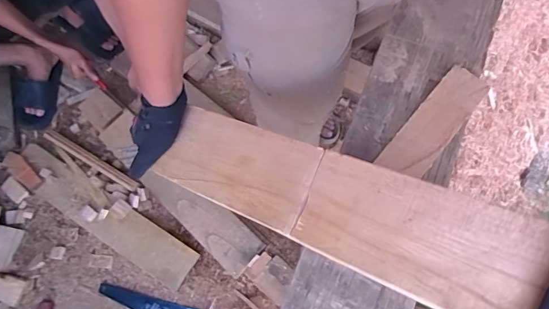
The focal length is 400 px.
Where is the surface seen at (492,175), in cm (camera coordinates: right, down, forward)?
(83.6, 8.1, 154.9)

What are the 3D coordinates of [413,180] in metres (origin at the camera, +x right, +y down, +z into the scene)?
(0.153, 0.029, 0.441)

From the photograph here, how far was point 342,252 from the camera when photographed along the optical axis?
1.463ft

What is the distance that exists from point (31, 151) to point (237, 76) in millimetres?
693

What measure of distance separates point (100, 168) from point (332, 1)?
945 millimetres

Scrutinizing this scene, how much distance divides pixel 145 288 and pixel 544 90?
1.703 meters

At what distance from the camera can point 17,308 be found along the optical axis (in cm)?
115.4

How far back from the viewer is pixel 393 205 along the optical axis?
0.441 metres

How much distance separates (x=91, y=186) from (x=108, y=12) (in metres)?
0.522

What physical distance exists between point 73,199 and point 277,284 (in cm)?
65.9

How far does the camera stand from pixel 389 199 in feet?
1.463

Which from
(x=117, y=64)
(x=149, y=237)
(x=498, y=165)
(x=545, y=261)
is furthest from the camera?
(x=498, y=165)

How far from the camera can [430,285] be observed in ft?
1.306

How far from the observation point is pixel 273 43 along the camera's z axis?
21.23 inches

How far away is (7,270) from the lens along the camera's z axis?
118.1cm

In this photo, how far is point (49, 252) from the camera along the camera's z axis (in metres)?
1.194

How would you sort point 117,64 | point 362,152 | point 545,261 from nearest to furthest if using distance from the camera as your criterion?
1. point 545,261
2. point 362,152
3. point 117,64

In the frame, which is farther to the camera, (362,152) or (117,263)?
(117,263)

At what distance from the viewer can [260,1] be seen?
1.617 ft

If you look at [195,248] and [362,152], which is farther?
[195,248]

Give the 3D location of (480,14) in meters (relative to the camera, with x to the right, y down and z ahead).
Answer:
(0.322, -0.219, 0.627)

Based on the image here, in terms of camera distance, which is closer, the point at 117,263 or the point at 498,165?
the point at 117,263

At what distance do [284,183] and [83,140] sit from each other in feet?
3.180
